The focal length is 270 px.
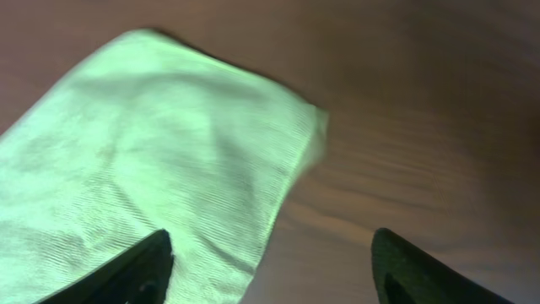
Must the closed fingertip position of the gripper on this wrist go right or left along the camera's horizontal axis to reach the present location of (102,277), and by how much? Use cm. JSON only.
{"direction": "left", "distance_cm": 3.9}

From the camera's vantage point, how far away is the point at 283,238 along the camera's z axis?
0.793 feet

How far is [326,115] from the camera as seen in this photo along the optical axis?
0.238m

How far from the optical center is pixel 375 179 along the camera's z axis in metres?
0.242

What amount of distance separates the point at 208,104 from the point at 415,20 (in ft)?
0.638

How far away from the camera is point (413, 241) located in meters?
0.246

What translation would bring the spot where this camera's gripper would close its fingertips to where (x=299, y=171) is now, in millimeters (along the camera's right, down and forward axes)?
(29, -17, 145)

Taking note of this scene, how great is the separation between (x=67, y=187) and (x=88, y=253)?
0.197 ft

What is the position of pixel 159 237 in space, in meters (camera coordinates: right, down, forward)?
(-0.035, 0.028, 0.087)

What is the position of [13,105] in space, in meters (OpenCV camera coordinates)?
(-0.212, -0.038, 0.227)

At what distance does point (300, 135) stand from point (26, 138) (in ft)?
0.763

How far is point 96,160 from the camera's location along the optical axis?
232mm

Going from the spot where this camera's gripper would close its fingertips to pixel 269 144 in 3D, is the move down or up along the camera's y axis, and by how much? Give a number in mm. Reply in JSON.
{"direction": "up", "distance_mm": 40}

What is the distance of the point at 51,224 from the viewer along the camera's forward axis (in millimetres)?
233

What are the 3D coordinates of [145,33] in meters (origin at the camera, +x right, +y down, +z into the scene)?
(-0.103, -0.099, 0.229)

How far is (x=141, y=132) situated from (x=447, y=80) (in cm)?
27.2

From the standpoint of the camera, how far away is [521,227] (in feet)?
0.816

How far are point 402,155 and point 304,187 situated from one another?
9.2cm

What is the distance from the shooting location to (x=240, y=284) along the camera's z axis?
0.242m

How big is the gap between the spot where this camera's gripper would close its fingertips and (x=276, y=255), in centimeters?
15.9

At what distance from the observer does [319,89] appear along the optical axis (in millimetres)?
237

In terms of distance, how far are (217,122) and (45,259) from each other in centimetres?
19.0
